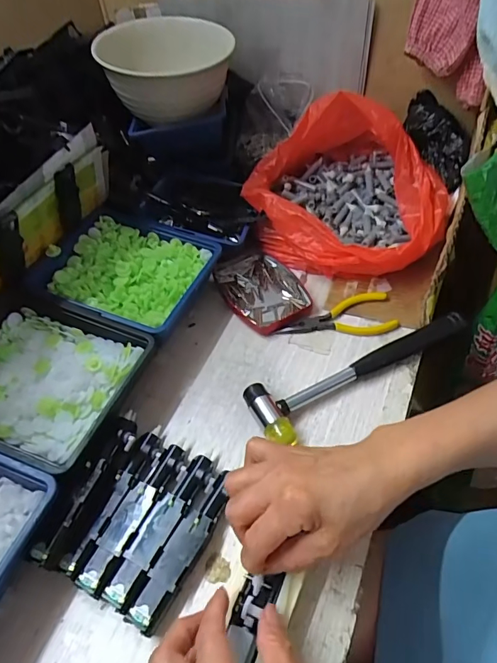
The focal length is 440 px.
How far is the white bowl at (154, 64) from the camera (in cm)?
54.2
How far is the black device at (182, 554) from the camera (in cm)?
32.6
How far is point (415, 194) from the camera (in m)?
0.464
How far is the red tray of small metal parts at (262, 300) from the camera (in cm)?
50.6
